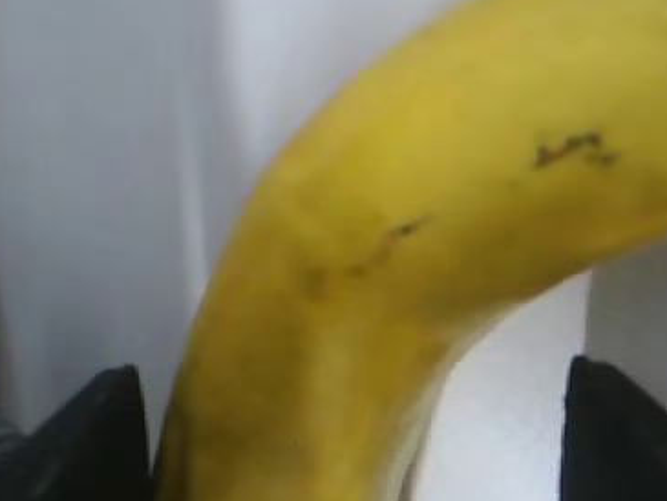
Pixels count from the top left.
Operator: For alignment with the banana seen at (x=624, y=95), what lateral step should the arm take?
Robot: 1.1 inches to the right
